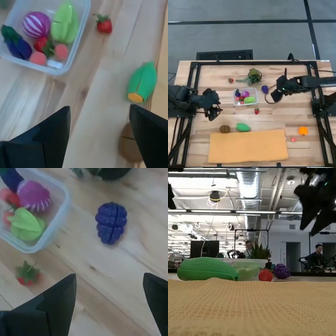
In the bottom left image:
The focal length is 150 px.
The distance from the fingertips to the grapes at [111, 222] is 12.6 cm.
